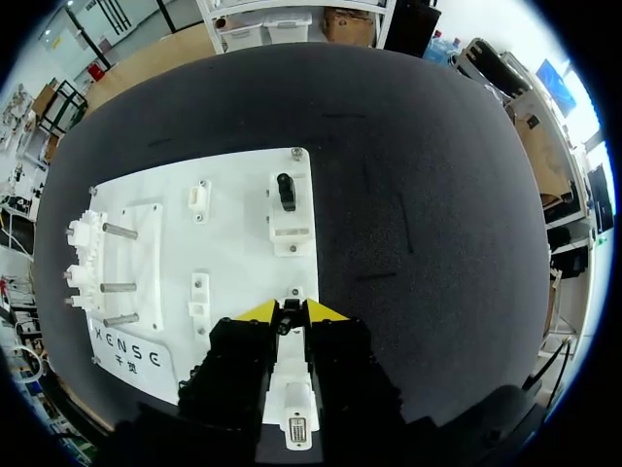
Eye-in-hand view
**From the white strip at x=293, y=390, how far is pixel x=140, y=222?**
Just about 0.191 m.

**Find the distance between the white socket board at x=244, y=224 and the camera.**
Around 0.159 m.

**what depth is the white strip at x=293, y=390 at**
Its depth is about 0.099 m.

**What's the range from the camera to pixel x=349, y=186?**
Depth: 0.173 m.

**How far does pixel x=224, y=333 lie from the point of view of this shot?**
It's roughly 0.077 m from the lens.

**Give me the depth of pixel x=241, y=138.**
It's roughly 0.185 m from the lens.

